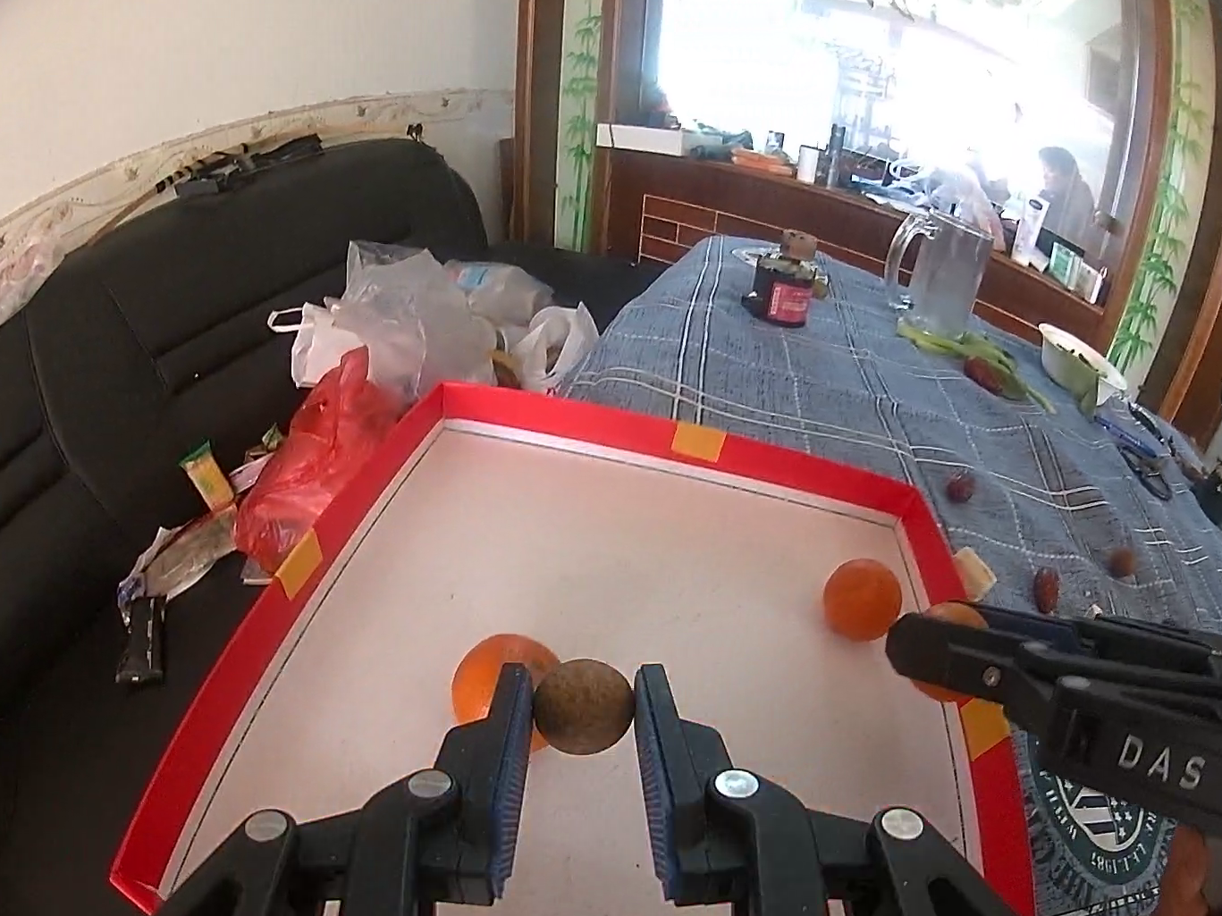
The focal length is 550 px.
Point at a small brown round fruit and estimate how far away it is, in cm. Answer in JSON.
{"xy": [580, 700], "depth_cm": 11.4}
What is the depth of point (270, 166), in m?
0.76
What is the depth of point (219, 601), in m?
0.59
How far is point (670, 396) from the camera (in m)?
0.34
